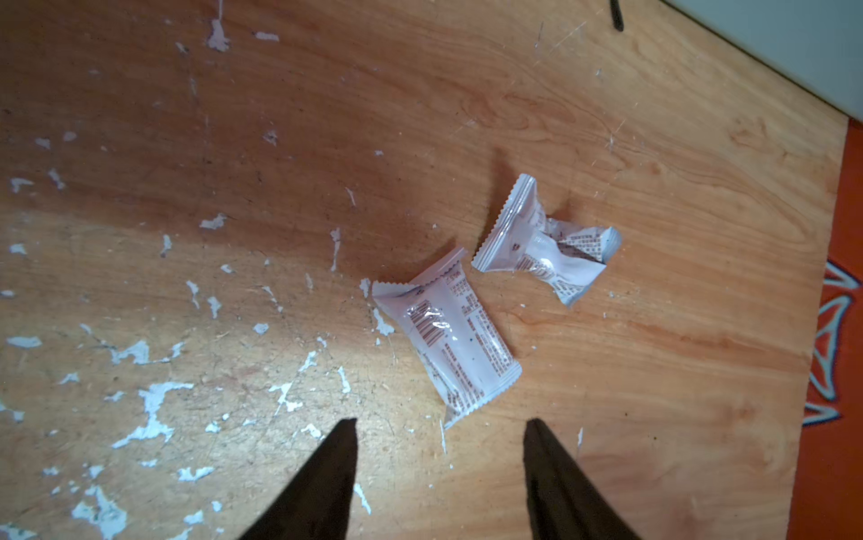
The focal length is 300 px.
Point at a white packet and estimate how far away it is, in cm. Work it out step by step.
Location: (472, 366)
Edge pixels: (419, 275), (489, 401)
Size in the image = √((489 − 419)² + (401 − 275)²) = 144 px
True size ≈ 7.6 cm
Depth = focal length × true size ÷ size in the image = 300 × 7.6 ÷ 144 = 15.8 cm
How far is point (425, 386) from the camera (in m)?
0.174
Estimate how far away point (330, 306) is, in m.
0.153
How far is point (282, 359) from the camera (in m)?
0.147
